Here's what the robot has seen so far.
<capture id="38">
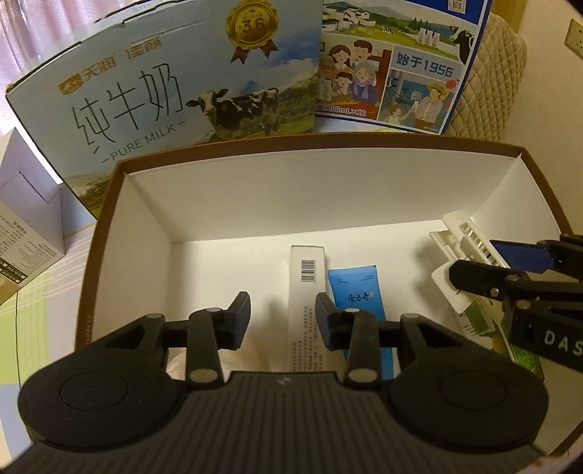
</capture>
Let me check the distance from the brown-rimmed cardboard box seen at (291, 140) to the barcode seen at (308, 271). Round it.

about 9 cm

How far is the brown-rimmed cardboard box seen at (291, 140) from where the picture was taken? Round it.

about 17 cm

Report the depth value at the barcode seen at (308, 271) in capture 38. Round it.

about 20 cm

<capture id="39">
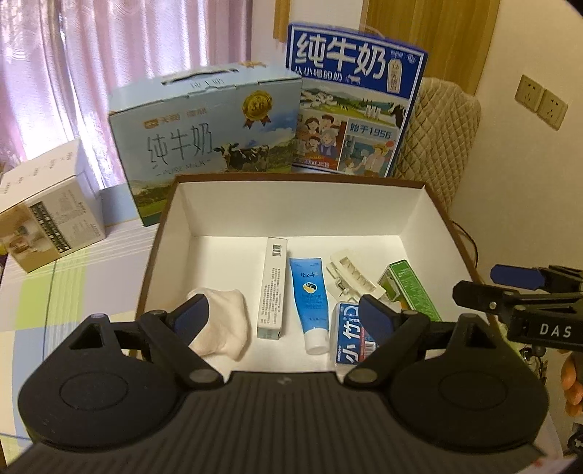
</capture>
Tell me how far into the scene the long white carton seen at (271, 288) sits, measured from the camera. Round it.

about 31 cm

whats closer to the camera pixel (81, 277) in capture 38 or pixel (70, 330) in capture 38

pixel (70, 330) in capture 38

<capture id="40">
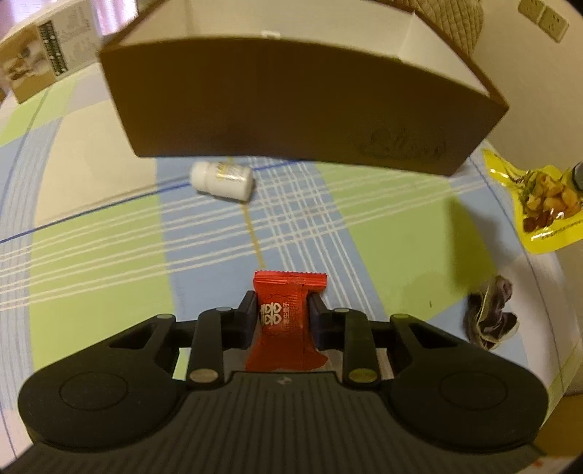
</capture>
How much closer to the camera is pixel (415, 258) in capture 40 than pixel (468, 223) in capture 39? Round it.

60 cm

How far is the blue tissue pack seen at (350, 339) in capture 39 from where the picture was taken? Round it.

about 28 cm

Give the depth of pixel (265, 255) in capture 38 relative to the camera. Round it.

about 25 cm

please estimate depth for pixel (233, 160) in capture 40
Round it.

about 24 cm

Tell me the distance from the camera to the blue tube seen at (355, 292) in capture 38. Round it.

about 22 cm

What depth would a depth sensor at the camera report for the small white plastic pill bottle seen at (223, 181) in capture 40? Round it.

about 20 cm

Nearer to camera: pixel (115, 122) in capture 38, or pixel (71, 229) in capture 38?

pixel (115, 122) in capture 38

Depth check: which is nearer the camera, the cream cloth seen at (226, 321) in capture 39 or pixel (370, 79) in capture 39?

the cream cloth seen at (226, 321) in capture 39

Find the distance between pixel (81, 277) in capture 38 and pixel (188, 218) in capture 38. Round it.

about 16 cm

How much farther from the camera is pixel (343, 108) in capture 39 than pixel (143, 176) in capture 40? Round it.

20 cm

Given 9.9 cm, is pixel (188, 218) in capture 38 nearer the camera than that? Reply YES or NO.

NO

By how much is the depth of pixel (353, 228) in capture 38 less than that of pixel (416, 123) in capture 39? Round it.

31 cm

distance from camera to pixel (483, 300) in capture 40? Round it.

about 17 cm

